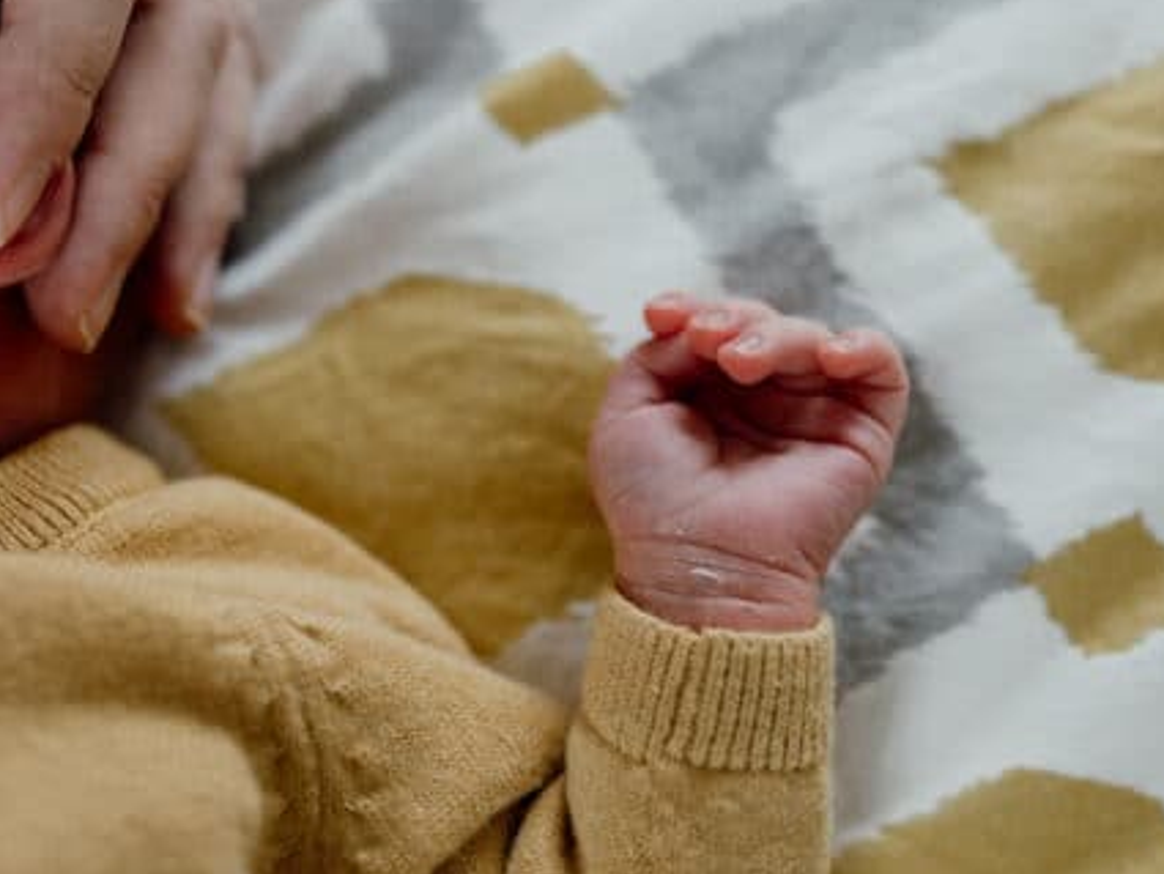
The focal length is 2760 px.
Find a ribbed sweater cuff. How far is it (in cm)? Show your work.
Position in the image: (707, 691)
Endpoints: (587, 672), (831, 713)
Size in pixels = sqrt((831 - 587)**2 + (713 - 672)**2) = 247 px
Real size ~ 4.0 cm
Distance = focal length * real size / size in pixels = 2760 * 4.0 / 247 = 44.7 cm
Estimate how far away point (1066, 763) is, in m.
0.461
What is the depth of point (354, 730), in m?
0.447
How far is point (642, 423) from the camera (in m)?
0.467
